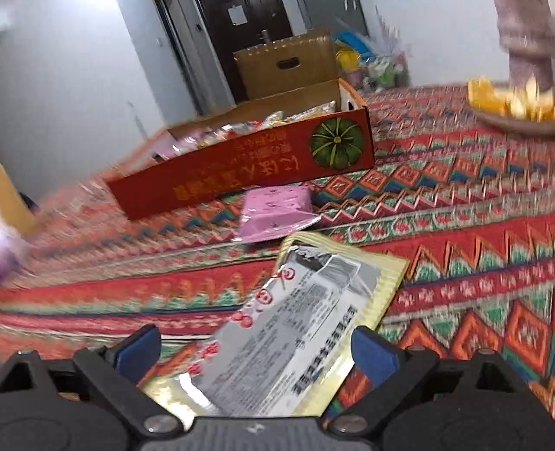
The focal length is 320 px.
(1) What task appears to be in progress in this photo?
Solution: The gripper appears to be approaching the items on the patterned cloth, possibly to pick up the nearest packet.
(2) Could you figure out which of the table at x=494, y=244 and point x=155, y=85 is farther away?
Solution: I'd go with point x=155, y=85.
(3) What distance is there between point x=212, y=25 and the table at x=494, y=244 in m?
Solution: Roughly 4.91 m in a straight line.
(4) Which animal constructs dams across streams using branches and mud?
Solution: The beaver
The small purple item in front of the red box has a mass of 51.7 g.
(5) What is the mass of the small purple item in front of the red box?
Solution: The small purple item has a mass of 51.7 g.
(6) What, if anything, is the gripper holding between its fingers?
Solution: Nothing
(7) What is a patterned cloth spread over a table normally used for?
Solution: Covering and decorating the table
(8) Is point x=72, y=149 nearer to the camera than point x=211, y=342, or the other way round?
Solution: Point x=211, y=342 is nearer.
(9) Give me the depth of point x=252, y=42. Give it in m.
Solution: That's 4.12 m.
